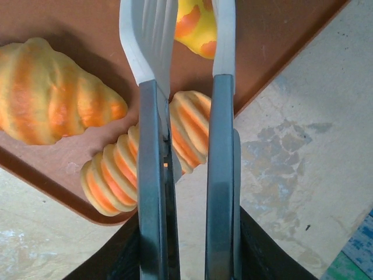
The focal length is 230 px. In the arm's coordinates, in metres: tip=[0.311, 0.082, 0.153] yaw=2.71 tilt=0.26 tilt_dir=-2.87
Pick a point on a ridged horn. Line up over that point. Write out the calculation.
Ridged horn: pixel (116, 175)
Spot straight below the gripper: (190, 216)
Error right in the image ≈ -0.043 m
Error up in the image ≈ -0.026 m, after correcting for the viewing angle (in raw pixels, the point is above the landing spot)
Image right, in the arm's axes = (cos(yaw), sin(yaw)) = (cos(2.71), sin(2.71)) = (-0.908, 0.418)
Image up, in the arm's axes = (-sin(yaw), cos(yaw)) = (-0.418, -0.908)
Move = error right × image right + error up × image up = -0.043 × (-0.908, 0.418) + (-0.026) × (-0.418, -0.908) = (0.050, 0.006) m
Goal = tip + move = (0.311, 0.082) + (0.050, 0.006) = (0.361, 0.088) m
Length of the move = √(0.050² + 0.006²) = 0.050 m
Lined up already (within 0.02 m)? 0.050 ≥ 0.02, so no
